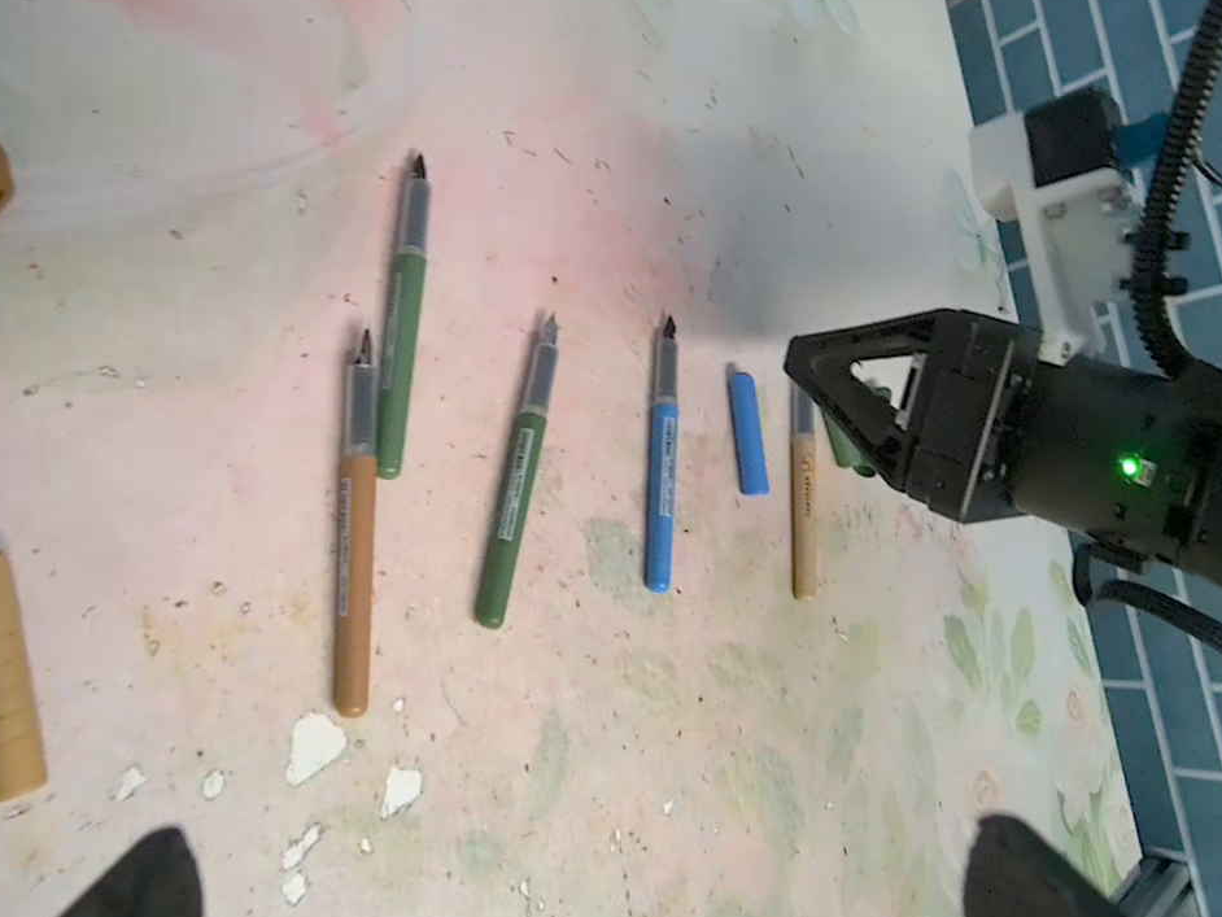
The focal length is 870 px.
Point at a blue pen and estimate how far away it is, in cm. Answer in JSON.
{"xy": [667, 344], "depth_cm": 41.7}
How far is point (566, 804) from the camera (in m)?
0.331
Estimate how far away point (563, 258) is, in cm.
39.0
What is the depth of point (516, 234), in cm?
37.7
